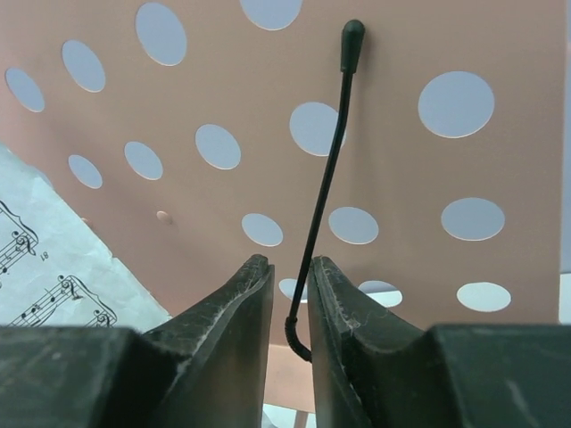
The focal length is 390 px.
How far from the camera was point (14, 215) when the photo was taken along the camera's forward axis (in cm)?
15.5

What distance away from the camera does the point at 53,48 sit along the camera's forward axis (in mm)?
151

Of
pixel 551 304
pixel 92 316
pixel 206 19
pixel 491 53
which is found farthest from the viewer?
pixel 92 316

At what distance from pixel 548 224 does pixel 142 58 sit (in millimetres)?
148

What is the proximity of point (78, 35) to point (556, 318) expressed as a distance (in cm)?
21.1

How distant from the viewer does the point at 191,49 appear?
0.129m

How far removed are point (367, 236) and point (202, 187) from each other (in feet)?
0.239

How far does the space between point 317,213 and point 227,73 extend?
5.8 centimetres

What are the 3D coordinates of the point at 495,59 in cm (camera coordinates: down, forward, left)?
(-3.9, 9.5, -5.3)

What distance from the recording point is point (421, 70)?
0.339 feet

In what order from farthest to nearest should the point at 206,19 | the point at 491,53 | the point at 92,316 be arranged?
the point at 92,316
the point at 206,19
the point at 491,53

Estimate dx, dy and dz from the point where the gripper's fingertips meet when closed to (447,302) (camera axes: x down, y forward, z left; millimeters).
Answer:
(20, 12, -67)

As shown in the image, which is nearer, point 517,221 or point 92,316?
point 517,221

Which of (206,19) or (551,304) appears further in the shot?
(551,304)

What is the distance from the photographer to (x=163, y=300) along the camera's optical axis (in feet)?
0.844

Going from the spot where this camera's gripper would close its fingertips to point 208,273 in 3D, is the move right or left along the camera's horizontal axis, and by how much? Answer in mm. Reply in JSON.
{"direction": "left", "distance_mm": 43}

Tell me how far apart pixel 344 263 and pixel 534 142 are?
0.087 m

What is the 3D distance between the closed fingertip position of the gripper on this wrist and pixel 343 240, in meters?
0.025

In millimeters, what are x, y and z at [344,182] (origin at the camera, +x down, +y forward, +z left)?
(-11, 137, -21)

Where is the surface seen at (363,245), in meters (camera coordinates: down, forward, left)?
(0.013, 0.155, -0.032)

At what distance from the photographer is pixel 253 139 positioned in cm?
14.1

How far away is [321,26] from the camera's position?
4.26 inches

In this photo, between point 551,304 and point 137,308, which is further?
point 137,308

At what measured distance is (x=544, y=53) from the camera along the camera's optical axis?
9.0 centimetres

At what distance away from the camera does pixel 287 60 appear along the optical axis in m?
0.118

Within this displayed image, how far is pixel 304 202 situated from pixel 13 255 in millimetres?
117

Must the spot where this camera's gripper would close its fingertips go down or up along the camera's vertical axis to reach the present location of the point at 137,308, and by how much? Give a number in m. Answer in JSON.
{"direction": "down", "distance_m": 0.023}
